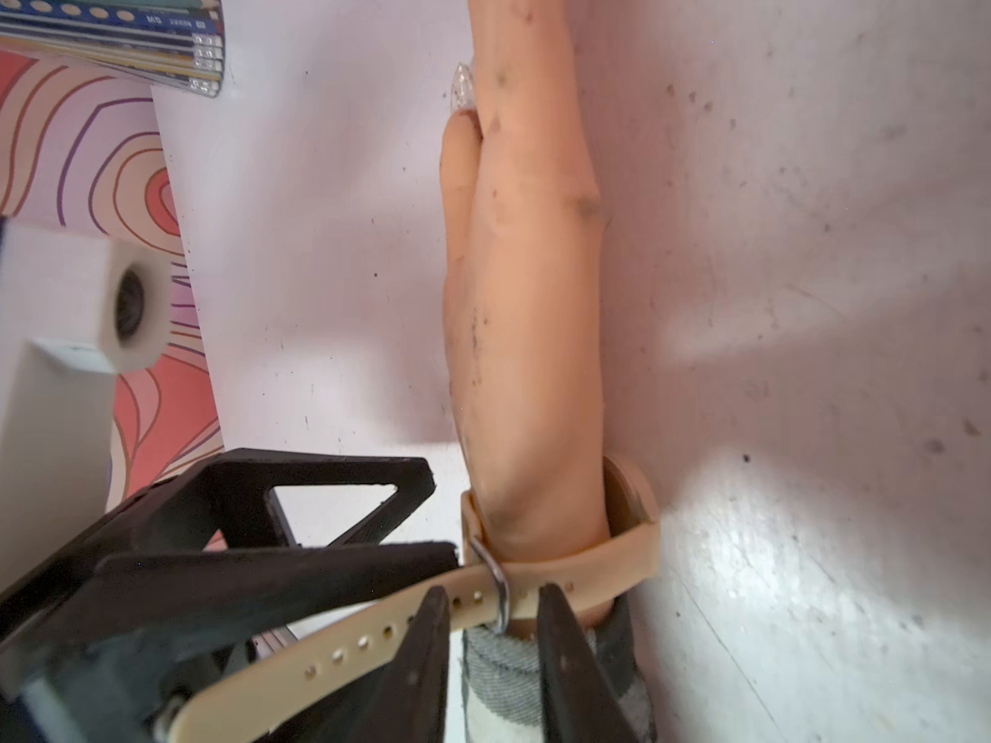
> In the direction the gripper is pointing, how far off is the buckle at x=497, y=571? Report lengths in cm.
1.1 centimeters.
